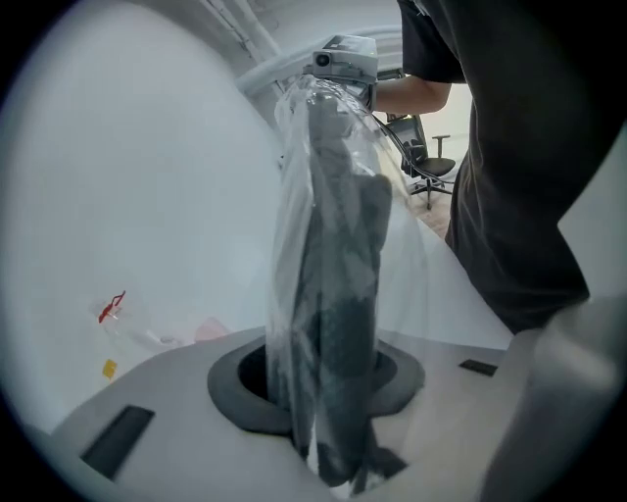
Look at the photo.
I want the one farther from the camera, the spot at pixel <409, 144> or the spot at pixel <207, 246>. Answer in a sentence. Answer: Comparing the spot at pixel <409, 144> with the spot at pixel <207, 246>, the object at greater depth is the spot at pixel <409, 144>.
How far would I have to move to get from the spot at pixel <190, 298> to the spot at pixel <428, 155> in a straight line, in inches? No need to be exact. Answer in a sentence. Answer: distance from the spot at pixel <190, 298> to the spot at pixel <428, 155> is roughly 108 inches
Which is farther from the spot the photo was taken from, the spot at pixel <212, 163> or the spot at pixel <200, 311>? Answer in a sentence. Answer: Between the spot at pixel <212, 163> and the spot at pixel <200, 311>, the greater distance from the camera belongs to the spot at pixel <212, 163>.
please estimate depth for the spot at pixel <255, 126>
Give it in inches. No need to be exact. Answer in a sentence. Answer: The scene depth at the spot at pixel <255, 126> is 40 inches.
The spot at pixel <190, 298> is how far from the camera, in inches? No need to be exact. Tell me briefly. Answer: The depth of the spot at pixel <190, 298> is 11 inches.
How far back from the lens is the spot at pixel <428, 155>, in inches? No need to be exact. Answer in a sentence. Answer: The estimated depth of the spot at pixel <428, 155> from the camera is 62 inches.
